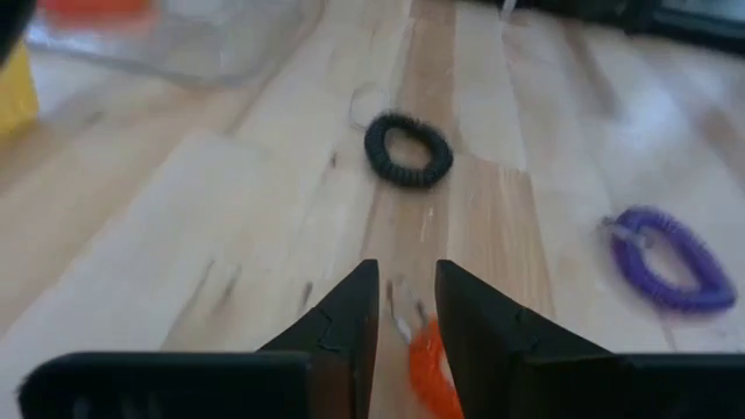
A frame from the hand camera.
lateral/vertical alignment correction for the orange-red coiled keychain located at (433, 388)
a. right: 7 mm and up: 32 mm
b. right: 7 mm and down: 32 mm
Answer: b
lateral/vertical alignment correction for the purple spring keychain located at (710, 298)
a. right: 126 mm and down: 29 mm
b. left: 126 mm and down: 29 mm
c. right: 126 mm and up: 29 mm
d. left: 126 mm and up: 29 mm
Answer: a
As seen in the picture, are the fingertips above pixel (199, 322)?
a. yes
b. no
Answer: a
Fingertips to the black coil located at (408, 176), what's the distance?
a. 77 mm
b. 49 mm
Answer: a
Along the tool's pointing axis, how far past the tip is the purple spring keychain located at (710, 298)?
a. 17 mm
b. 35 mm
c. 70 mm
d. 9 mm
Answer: b
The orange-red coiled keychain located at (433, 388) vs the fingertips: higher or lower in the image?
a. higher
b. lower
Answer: b
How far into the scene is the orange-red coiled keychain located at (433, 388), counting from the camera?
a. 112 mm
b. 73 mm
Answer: a
